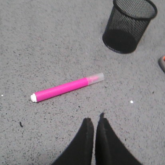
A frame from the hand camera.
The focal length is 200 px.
[request] how far is pixel x=154, y=35 from the pen at x=67, y=88 in real life
In millimetres, please.
[reply] 283
[request] Pixel x=94, y=82 and pixel x=150, y=43: which one is nearer to the camera?
[reply] pixel x=94, y=82
[request] Which one is deeper in the image, pixel x=52, y=162 or the pen at x=67, y=88?
[reply] pen at x=67, y=88
[request] Please compute the straight-line distance between pixel x=61, y=81 and the bin at x=128, y=22. In millimetres, please.
[reply] 163
[request] Camera-to-pixel x=61, y=81 range in millimetres?
[reply] 348
[request] Looking at this photo, what's the depth of the bin at x=128, y=22 in millimetres?
[reply] 353
